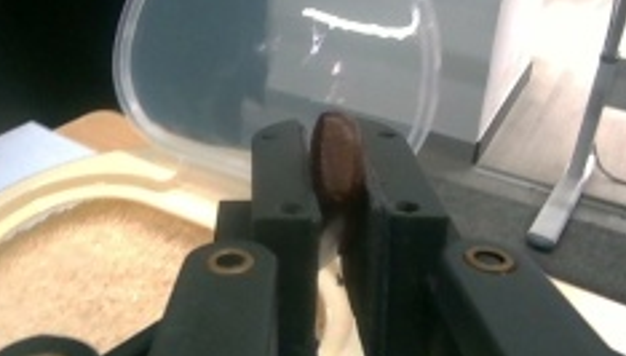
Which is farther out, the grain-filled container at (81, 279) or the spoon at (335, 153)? the grain-filled container
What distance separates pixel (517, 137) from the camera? ~210.1 centimeters
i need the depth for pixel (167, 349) ~5.8 centimeters
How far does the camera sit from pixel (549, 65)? ~263.4 centimeters
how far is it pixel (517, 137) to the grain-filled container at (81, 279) ~203.8 centimeters
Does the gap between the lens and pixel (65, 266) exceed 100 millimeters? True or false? true
